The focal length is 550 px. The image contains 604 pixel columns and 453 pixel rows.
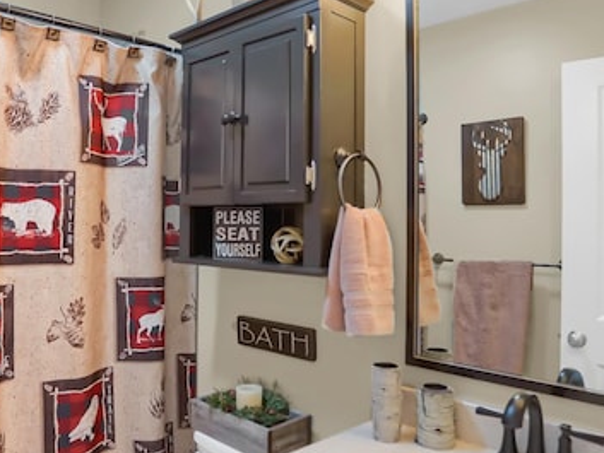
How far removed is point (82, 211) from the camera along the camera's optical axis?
178 cm

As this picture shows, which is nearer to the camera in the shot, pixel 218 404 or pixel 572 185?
pixel 572 185

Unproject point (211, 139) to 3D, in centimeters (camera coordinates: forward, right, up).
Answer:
(161, -27, 26)

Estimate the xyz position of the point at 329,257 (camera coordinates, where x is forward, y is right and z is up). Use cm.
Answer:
(138, 6, -8)

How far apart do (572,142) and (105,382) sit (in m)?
1.56

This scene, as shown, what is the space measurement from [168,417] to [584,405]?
1.39 meters

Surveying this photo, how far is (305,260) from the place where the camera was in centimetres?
141

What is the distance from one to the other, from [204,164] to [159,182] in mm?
377

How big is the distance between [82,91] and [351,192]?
978 mm

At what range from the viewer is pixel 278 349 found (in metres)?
1.71

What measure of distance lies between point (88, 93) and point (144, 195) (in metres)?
0.39

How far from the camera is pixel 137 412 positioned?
188cm

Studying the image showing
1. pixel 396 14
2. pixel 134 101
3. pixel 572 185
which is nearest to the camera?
pixel 572 185

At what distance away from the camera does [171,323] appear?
6.52 feet

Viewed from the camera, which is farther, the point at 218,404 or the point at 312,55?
the point at 218,404

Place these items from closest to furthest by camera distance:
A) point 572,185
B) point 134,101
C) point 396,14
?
point 572,185 → point 396,14 → point 134,101

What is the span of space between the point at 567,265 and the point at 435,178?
0.35m

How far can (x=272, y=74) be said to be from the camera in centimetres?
145

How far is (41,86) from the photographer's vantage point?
66.5 inches

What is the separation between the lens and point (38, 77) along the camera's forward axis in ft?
5.53

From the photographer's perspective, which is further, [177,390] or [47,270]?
[177,390]

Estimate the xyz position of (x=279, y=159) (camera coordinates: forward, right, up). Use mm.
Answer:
(1428, -62, 171)

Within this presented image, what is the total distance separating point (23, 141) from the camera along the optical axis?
1.65 meters
